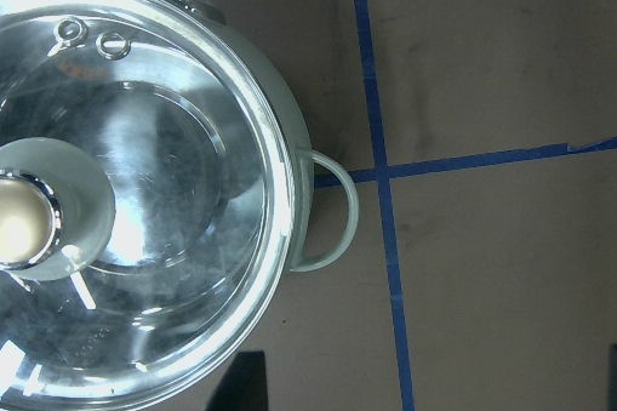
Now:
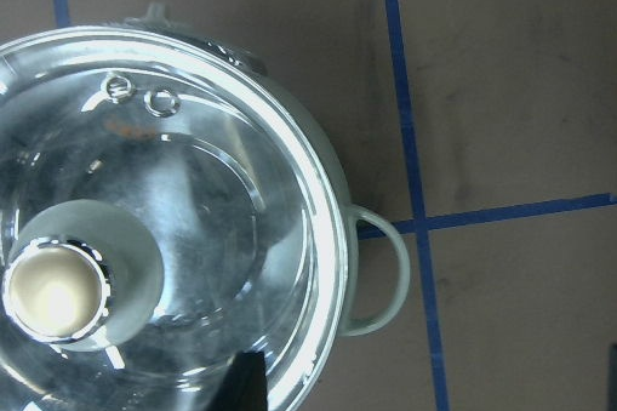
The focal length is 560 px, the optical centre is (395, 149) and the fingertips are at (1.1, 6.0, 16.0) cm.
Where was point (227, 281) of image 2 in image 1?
[190, 225]
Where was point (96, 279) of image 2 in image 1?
[47, 211]
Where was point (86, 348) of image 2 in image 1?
[42, 277]
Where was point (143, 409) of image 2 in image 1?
[103, 343]
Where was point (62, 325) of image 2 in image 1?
[17, 253]
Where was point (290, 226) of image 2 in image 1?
[245, 168]
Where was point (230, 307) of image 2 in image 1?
[193, 249]
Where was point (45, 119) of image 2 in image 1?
[6, 65]
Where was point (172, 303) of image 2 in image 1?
[137, 245]
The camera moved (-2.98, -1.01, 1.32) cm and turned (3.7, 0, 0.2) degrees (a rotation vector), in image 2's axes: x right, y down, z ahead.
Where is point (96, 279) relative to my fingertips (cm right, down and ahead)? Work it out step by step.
In image 1: (47, 211)
Lens distortion: small
Corrected for the turn = (47, 211) rotated by (-3.7, 0, -0.2) degrees = (44, 249)
Shift in x = 44 - 96 = -52 px
Pixels from centre = 44 - 395 = -351 px
Depth = (focal length × move right - pixels from centre × move ahead) / shift = (560 × (-2.98) - (-351) × 1.32) / (-52) = (-1668.8 - (-463.32)) / (-52) = -1205.48 / (-52) = 23.2 cm
Right of the camera = (x - centre x) × depth / focal length = (96 - 395) × 23.2 / 560 = -12.4 cm
Down from the camera = (y - centre y) × depth / focal length = (279 - 149) × 23.2 / 560 = 5.4 cm
From the fingertips = (right, down, depth) - fingertips = (-12.4, 5.4, 23.2) - (1.1, 6.0, 16.0) = (-13.5, -0.6, 7.2) cm
Would closing now pinch that exact spot? no
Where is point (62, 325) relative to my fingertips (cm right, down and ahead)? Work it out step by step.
In image 1: (17, 253)
Lens distortion: small
Corrected for the turn = (17, 253) rotated by (-3.7, 0, -0.2) degrees = (12, 292)
Shift in x = 12 - 62 = -50 px
Pixels from centre = 12 - 395 = -383 px
Depth = (focal length × move right - pixels from centre × move ahead) / shift = (560 × (-2.98) - (-383) × 1.32) / (-50) = (-1668.8 - (-505.56)) / (-50) = -1163.24 / (-50) = 23.3 cm
Right of the camera = (x - centre x) × depth / focal length = (62 - 395) × 23.3 / 560 = -13.9 cm
Down from the camera = (y - centre y) × depth / focal length = (325 - 149) × 23.3 / 560 = 7.3 cm
From the fingertips = (right, down, depth) - fingertips = (-13.9, 7.3, 23.3) - (1.1, 6.0, 16.0) = (-15.0, 1.3, 7.3) cm
Would closing now pinch that exact spot? no
